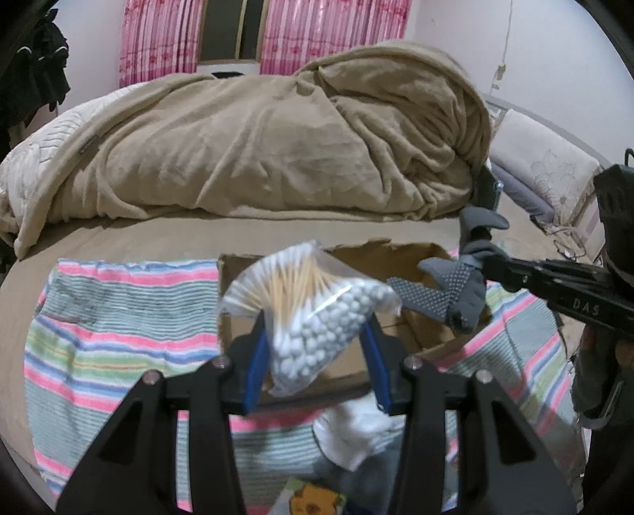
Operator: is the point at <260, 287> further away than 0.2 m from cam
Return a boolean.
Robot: False
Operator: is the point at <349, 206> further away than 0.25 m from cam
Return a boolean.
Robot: True
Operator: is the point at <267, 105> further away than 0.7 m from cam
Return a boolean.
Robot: False
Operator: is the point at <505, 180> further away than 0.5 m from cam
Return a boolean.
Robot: True
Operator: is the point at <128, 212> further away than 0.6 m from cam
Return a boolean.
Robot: False
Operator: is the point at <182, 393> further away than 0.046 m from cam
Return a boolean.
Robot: True
